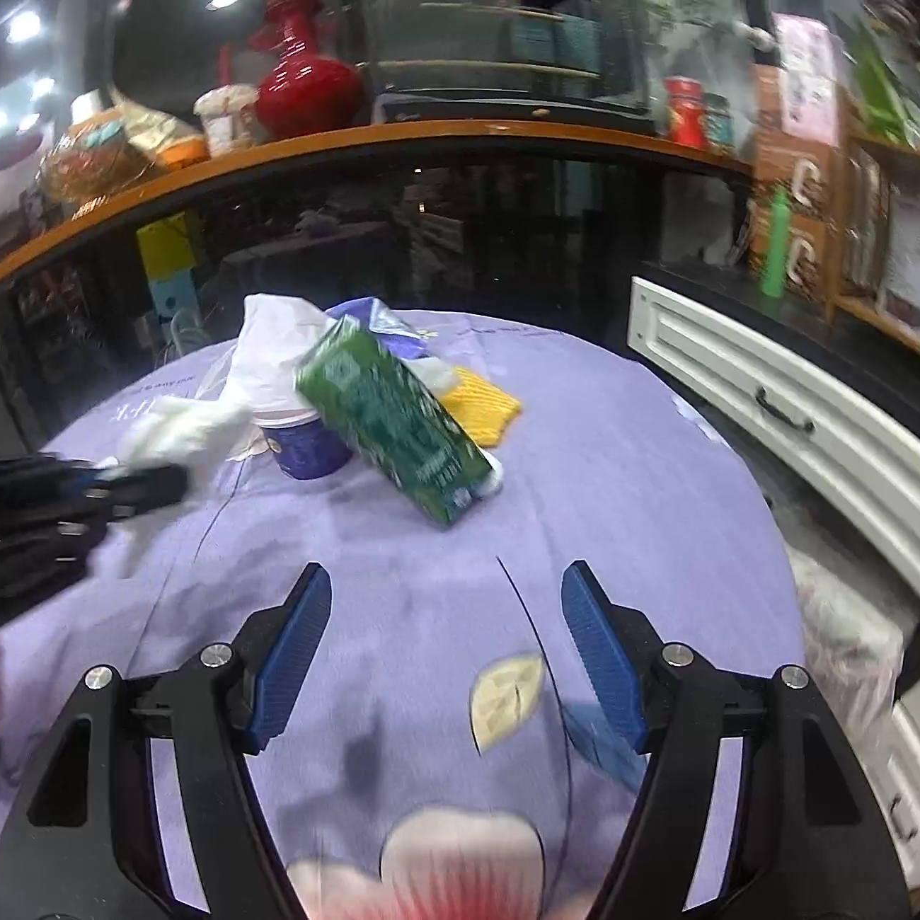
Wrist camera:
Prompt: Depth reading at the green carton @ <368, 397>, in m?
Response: 0.197 metres

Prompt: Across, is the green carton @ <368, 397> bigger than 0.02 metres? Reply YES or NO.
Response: YES

